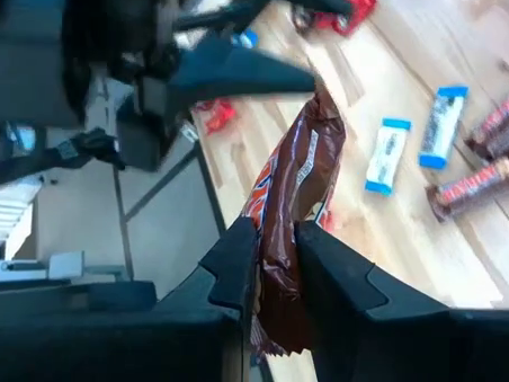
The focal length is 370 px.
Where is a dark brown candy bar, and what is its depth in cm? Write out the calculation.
Location: (505, 177)
Edges: (475, 172), (487, 200)
Size in the image = sqrt((487 - 475)^2 + (200 - 172)^2) = 30 px
Physical size: about 3.0 cm
Depth = focal length * physical size / size in the image = 370 * 3.0 / 30 = 37.0 cm
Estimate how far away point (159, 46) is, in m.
0.173
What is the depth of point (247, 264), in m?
0.076
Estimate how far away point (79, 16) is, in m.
0.151
